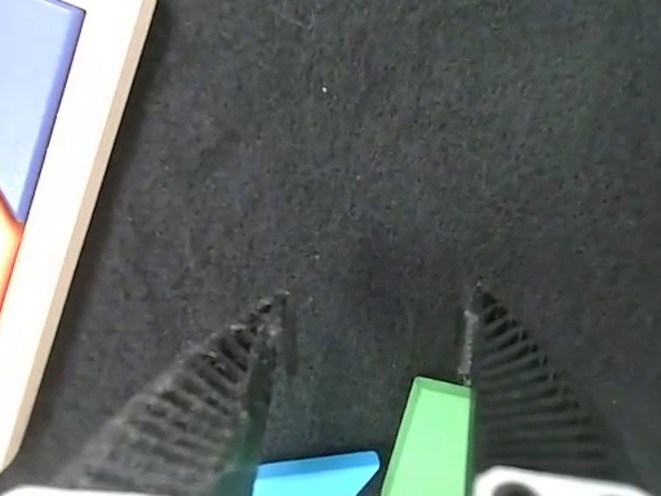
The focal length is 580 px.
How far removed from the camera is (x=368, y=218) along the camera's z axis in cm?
14.1

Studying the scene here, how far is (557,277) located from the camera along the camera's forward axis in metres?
0.145

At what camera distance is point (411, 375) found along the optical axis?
148 mm

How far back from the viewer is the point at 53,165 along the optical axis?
0.131m

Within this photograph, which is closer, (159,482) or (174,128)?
(159,482)

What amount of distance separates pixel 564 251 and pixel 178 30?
0.345 feet

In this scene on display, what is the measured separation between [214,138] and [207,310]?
0.042 m

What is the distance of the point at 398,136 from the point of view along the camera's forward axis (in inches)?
5.41

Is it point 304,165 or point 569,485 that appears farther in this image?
point 304,165

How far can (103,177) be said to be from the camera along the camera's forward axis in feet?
0.453

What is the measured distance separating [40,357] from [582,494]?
0.121m

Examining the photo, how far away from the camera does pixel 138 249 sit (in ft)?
0.465

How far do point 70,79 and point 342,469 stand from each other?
109 millimetres

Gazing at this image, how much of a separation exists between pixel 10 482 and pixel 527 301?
13.9 cm

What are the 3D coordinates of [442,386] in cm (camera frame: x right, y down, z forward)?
(2.7, 3.4, 14.3)

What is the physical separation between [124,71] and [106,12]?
13 mm

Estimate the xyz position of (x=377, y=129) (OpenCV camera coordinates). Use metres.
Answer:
(0.011, -0.028, 0.137)

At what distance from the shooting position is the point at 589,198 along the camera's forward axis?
0.463 feet

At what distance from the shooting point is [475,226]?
142 mm

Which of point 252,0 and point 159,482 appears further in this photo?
point 252,0

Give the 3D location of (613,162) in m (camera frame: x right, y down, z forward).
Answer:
(0.068, -0.021, 0.140)
